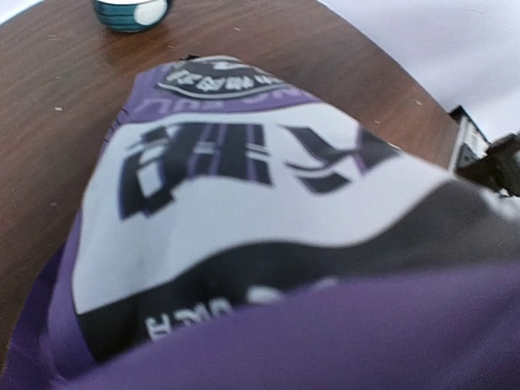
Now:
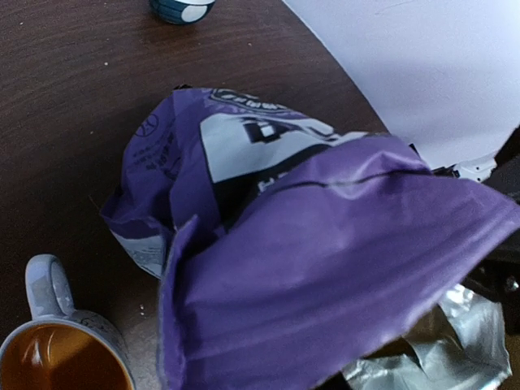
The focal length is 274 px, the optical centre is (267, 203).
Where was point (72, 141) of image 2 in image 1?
[35, 221]
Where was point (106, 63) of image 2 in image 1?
[58, 108]
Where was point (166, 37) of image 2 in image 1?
[127, 52]
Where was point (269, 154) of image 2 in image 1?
moved
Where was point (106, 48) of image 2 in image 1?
[56, 89]
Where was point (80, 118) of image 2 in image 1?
[38, 188]
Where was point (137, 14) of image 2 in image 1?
[90, 35]
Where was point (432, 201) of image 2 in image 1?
moved
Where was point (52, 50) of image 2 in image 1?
[0, 112]
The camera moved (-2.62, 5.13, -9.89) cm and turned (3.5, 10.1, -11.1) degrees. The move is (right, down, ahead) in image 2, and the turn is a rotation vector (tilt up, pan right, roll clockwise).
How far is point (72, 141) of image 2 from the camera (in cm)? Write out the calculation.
In image 1: (35, 221)
Lens distortion: too large to triangulate
Depth ≈ 24.7 cm
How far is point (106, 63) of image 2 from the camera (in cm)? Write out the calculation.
In image 1: (58, 108)
Lens distortion: too large to triangulate
Depth ≈ 29.4 cm
